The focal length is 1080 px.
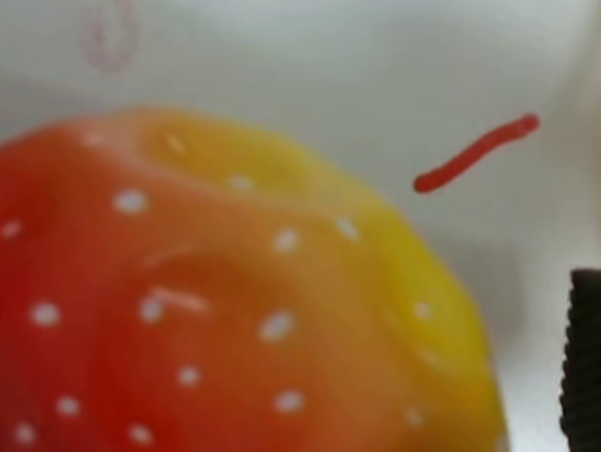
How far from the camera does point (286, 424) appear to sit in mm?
87

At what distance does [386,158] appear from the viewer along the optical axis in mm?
135

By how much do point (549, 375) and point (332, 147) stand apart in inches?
1.67

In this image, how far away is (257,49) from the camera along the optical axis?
0.130m

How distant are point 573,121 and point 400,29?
2.5 centimetres

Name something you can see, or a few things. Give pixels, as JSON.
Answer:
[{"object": "ball", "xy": [151, 375]}]

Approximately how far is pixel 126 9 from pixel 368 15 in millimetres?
29

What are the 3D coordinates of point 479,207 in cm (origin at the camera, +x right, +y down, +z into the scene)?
(2.2, -0.2, 13.8)

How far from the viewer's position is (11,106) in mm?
128

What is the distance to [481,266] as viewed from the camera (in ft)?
0.460

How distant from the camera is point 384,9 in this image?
0.132m

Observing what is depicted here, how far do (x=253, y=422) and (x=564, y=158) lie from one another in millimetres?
69

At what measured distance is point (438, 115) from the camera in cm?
13.5

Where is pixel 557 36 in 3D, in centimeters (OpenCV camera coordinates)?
(3.1, -2.3, 13.5)

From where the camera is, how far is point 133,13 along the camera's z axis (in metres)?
0.128
